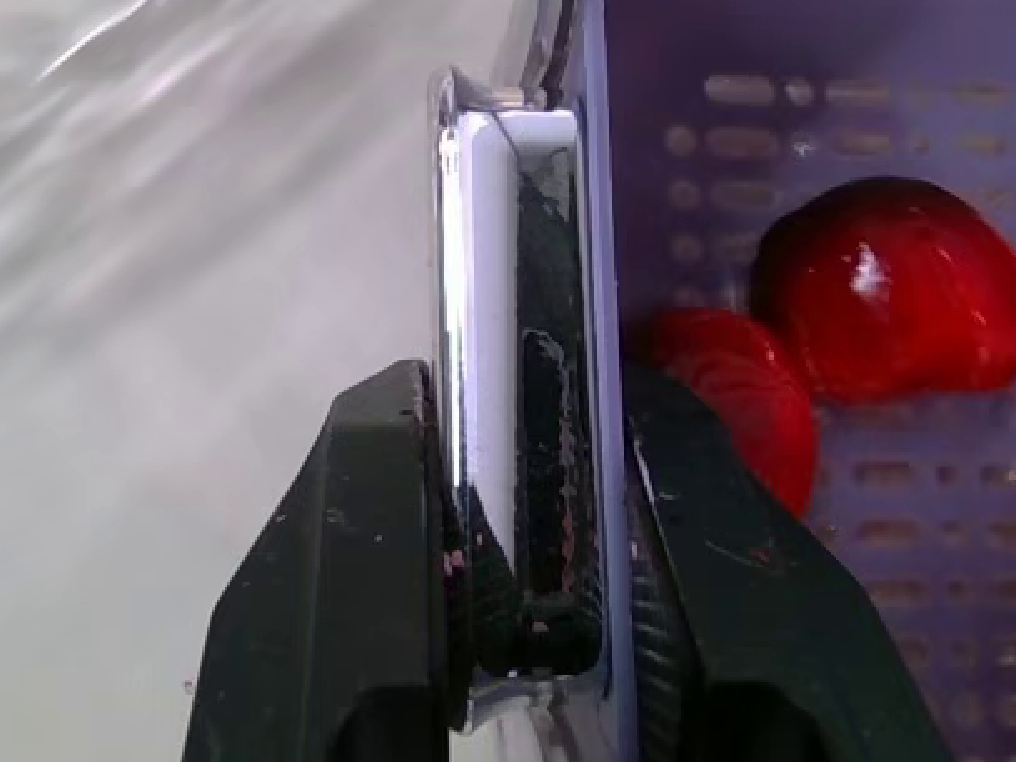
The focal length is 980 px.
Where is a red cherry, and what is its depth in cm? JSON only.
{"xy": [894, 293], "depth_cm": 12.0}
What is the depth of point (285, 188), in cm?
14.8
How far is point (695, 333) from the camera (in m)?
0.117
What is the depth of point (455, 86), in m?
0.075
